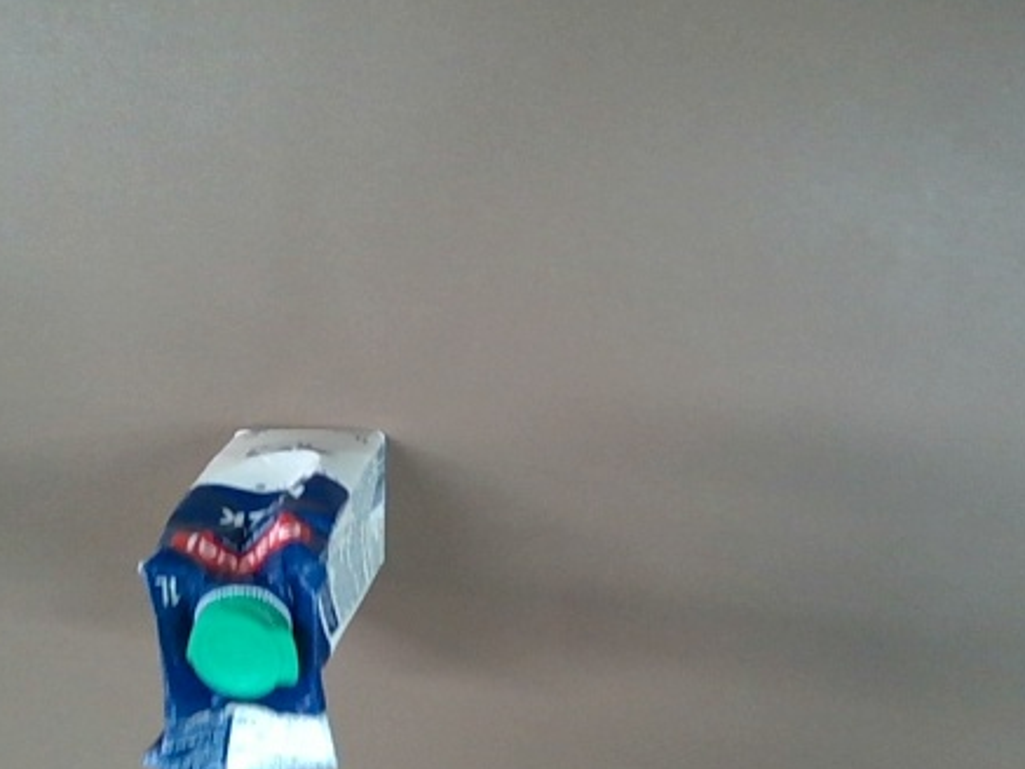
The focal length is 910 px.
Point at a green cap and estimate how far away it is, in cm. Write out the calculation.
Position in the image: (242, 652)
Edge pixels: (242, 587), (242, 699)
Size in pixels = 699 - 587 = 112 px
Actual size ≈ 3.6 cm
Distance from the camera = focal length * actual size / size in pixels = 910 * 3.6 / 112 = 29.2 cm
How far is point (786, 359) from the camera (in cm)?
43.5
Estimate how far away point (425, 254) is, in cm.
42.5
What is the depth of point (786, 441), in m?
0.447
